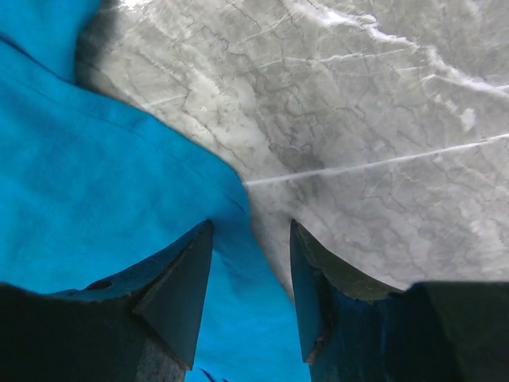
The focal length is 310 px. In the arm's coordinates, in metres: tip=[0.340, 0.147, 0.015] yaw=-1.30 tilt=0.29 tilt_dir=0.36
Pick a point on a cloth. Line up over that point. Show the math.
Cloth: pixel (103, 185)
Going straight down, the gripper lands at: (249, 228)
Offset right in the picture ~ -0.060 m
Offset up in the picture ~ 0.027 m
Picture right, in the arm's axes = (cos(yaw), sin(yaw)) = (cos(-1.30), sin(-1.30)) = (0.267, -0.964)
Picture up, in the arm's axes = (-sin(yaw), cos(yaw)) = (0.964, 0.267)
Move = offset right * picture right + offset up * picture up = -0.060 * (0.267, -0.964) + 0.027 * (0.964, 0.267) = (0.010, 0.065) m
New position = tip + move = (0.340, 0.147) + (0.010, 0.065) = (0.350, 0.212) m
Distance to move = sqrt(0.010**2 + 0.065**2) = 0.066 m
Lined up before the move (within 0.02 m)? 0.066 >= 0.02, so no
